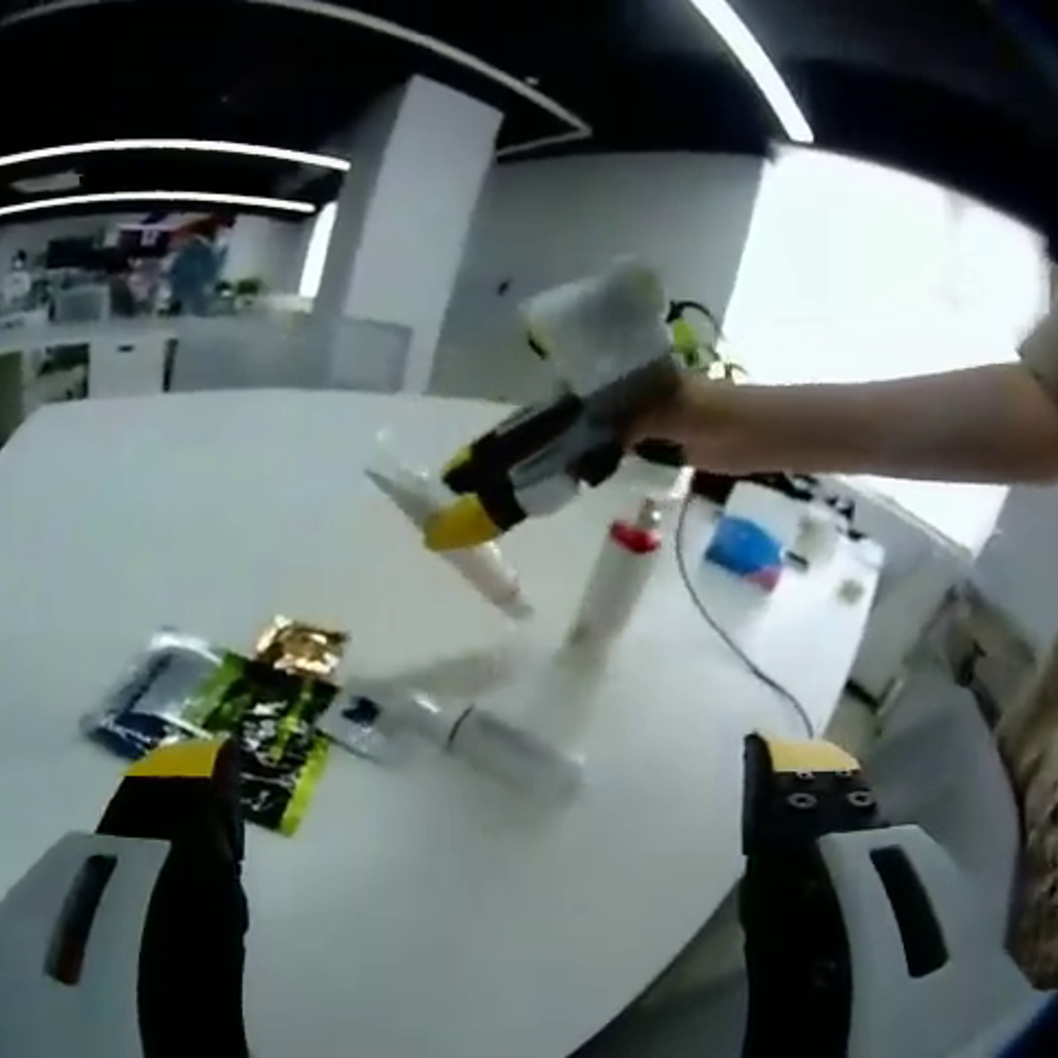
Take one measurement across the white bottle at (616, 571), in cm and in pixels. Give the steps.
Physical span ≈ 4.2 cm
Opposite edges: (595, 562), (644, 583)
Span in the image = √((644 - 595)² + (583 - 562)²) = 53 px
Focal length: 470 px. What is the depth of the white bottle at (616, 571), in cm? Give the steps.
Distance from the camera = focal length × physical span / span in the image = 470 × 4.2 / 53 = 37.2 cm
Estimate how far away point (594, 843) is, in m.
0.238
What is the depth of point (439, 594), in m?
0.440
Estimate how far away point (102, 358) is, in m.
1.479
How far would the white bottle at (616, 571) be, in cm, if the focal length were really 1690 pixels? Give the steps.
Distance from the camera = focal length × physical span / span in the image = 1690 × 4.2 / 53 = 133.9 cm
